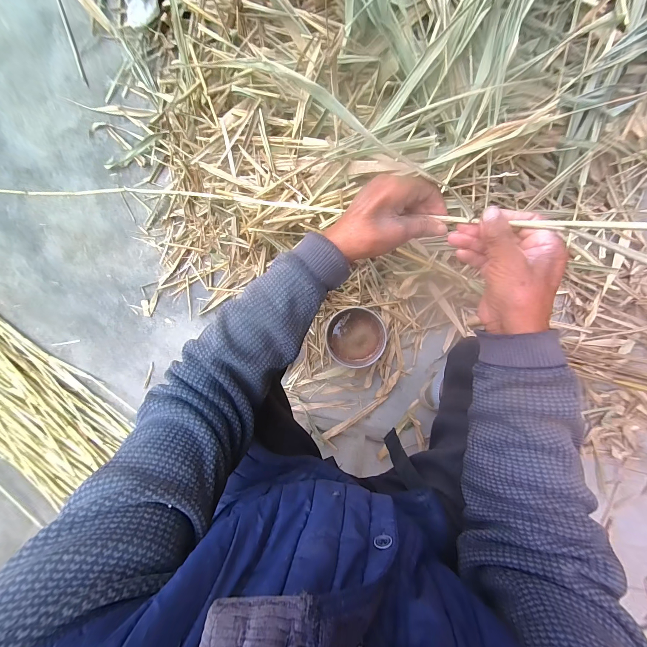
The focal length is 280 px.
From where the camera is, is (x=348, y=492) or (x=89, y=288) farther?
(x=89, y=288)

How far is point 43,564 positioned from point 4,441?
120.6 centimetres

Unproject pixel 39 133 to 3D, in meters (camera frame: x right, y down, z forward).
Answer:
(-0.910, -0.609, 0.890)

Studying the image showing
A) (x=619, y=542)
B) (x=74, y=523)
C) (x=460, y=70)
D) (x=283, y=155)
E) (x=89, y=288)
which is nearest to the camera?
(x=74, y=523)

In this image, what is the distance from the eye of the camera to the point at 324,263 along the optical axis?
0.934ft

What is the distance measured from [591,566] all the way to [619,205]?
0.77 m

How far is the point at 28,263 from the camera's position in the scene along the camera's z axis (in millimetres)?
915

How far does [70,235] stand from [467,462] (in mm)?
1219

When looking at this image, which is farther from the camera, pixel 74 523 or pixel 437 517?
pixel 437 517

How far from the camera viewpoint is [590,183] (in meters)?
0.65

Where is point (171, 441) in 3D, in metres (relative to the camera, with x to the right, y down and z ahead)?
(-0.126, 0.098, 0.231)

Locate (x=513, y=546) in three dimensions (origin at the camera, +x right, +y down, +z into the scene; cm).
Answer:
(17.5, 20.5, 25.5)

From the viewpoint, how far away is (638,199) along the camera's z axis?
65.5cm

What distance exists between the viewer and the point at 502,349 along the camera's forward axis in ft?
0.88

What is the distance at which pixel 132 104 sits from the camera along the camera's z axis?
2.765ft

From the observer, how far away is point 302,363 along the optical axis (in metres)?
0.83

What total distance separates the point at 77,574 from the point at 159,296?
85.2cm

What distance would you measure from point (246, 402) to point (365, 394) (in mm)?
593

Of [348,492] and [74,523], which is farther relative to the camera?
[348,492]

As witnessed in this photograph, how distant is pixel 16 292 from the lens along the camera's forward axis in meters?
0.95

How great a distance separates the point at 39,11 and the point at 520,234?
4.934ft

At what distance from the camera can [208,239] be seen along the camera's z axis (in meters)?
0.83

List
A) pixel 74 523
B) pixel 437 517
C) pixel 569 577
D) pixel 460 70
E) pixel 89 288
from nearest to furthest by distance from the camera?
1. pixel 74 523
2. pixel 569 577
3. pixel 437 517
4. pixel 460 70
5. pixel 89 288
